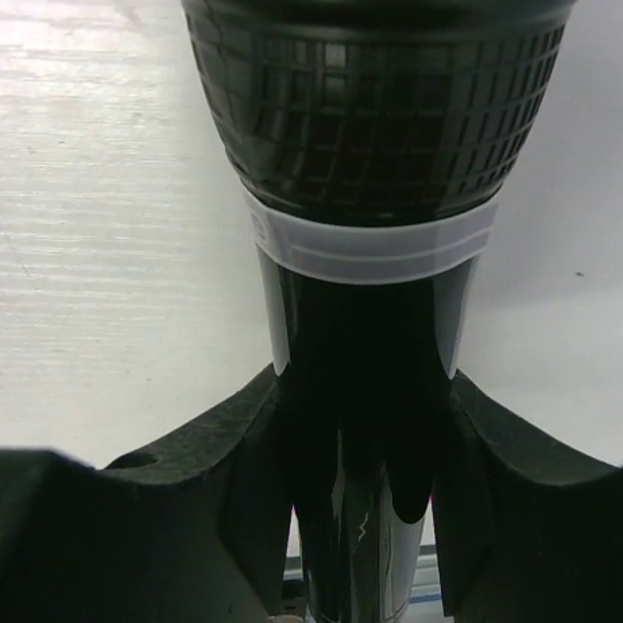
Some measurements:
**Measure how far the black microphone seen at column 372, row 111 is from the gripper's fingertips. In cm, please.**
9.6 cm

